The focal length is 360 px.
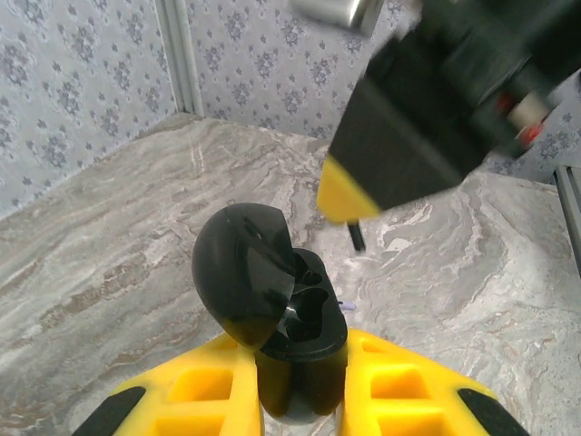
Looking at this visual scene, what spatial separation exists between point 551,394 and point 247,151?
51.5cm

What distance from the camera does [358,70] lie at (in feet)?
2.06

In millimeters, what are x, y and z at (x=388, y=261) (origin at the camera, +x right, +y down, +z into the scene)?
(111, 50, 420)

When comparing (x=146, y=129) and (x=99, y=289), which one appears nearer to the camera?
(x=99, y=289)

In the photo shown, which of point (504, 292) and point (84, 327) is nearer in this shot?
point (84, 327)

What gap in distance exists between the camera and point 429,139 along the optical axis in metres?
0.14

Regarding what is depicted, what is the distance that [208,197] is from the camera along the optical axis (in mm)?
515

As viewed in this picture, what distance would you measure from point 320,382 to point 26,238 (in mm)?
513

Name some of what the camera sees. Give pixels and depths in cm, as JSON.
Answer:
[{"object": "black charging case", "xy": [295, 318], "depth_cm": 7.9}]

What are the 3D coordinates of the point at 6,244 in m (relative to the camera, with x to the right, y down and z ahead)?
(-0.359, 0.033, 0.439)

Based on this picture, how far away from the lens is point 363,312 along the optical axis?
36.4 centimetres

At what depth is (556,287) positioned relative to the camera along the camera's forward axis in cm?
38.9

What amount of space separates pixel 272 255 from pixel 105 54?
0.67m

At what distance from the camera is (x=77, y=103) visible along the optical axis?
0.56 meters

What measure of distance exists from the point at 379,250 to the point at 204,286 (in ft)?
1.26

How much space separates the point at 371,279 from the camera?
0.40 m

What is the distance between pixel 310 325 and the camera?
80mm

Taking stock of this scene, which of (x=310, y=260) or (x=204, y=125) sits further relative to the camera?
(x=204, y=125)
